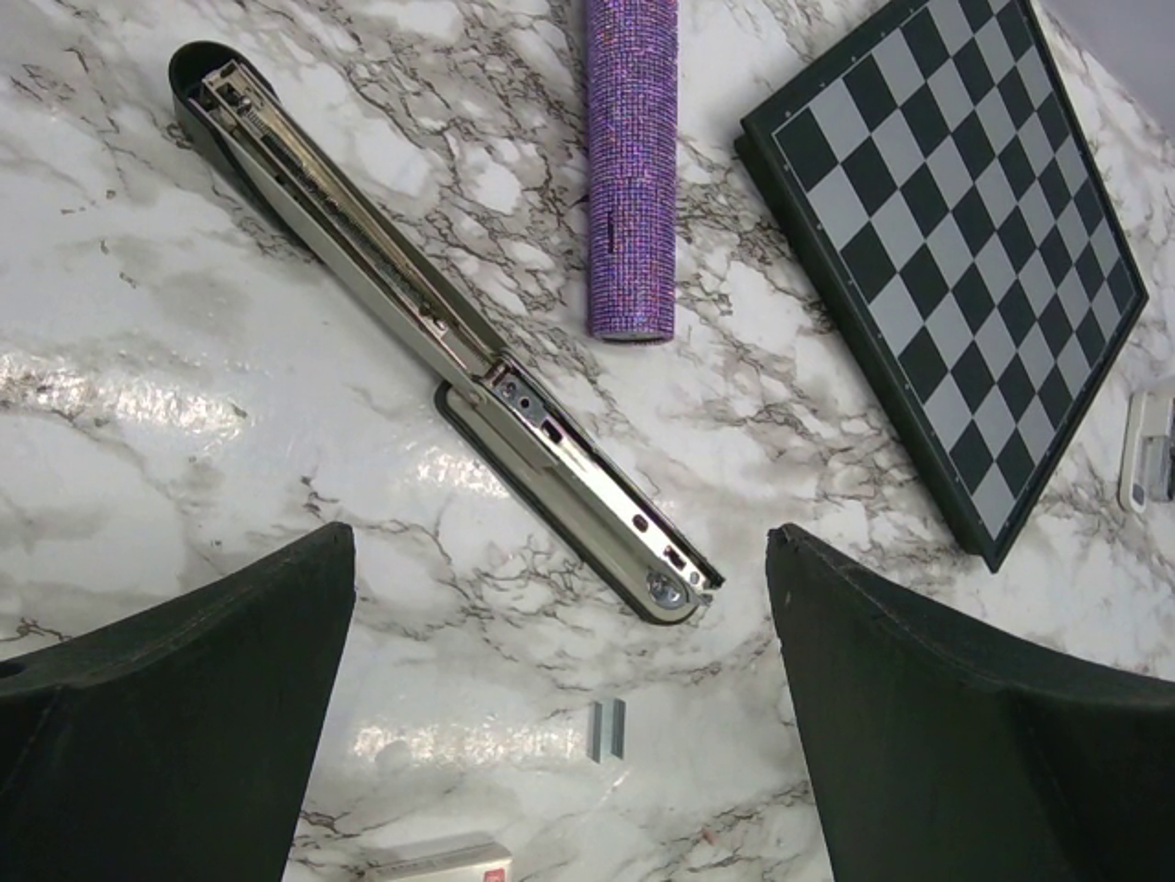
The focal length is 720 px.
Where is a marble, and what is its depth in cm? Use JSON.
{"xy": [206, 403], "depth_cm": 24.6}
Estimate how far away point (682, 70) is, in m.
0.364
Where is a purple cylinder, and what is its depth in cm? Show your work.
Location: (630, 32)
Endpoints: (590, 170), (674, 170)
Apparent size = 674 − 590 = 84 px
Actual size ≈ 3.6 cm
Depth = focal length × actual size ÷ apparent size = 720 × 3.6 ÷ 84 = 30.9 cm
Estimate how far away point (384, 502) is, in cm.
27.6
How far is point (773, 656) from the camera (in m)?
0.377
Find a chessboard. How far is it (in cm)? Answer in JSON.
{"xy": [924, 169], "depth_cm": 43.0}
